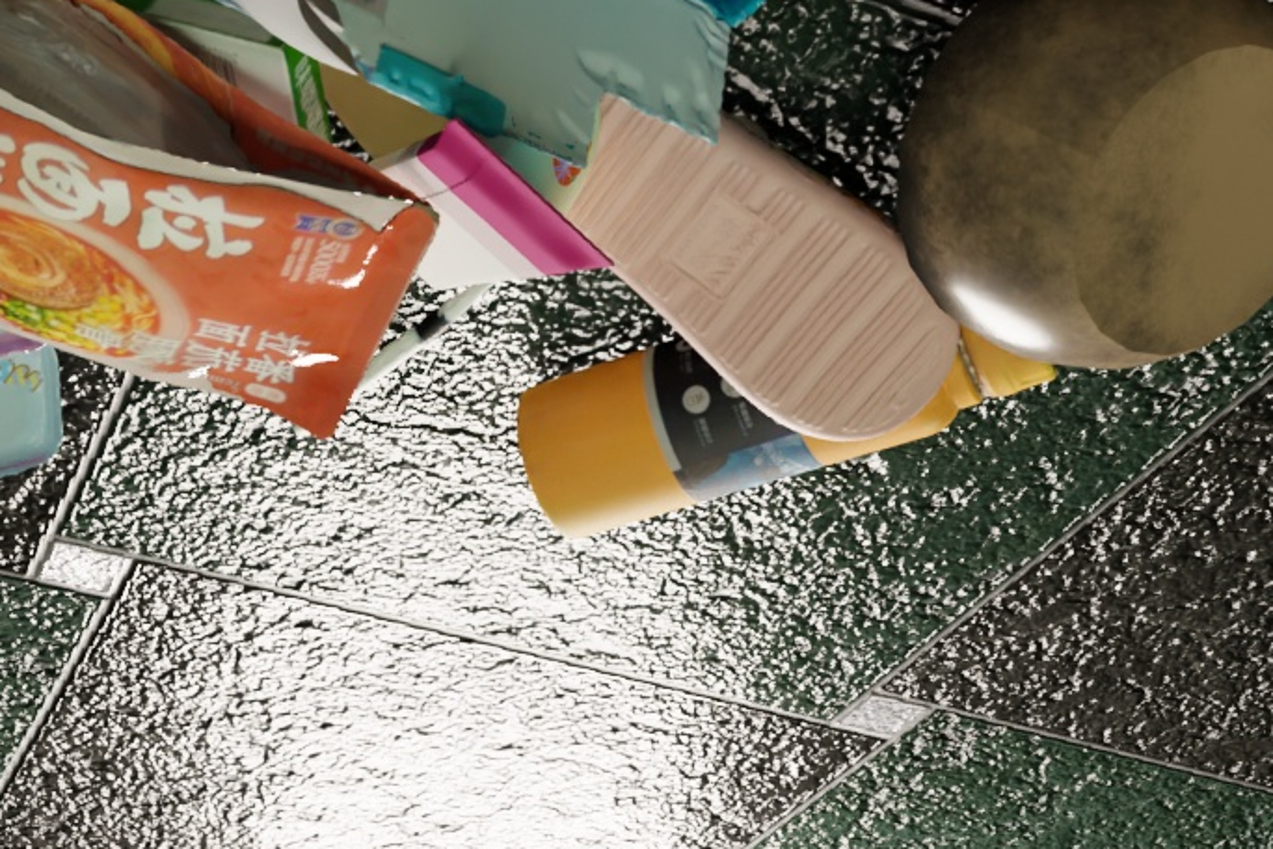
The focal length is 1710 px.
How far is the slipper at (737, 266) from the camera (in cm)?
70.0
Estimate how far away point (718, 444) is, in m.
0.740
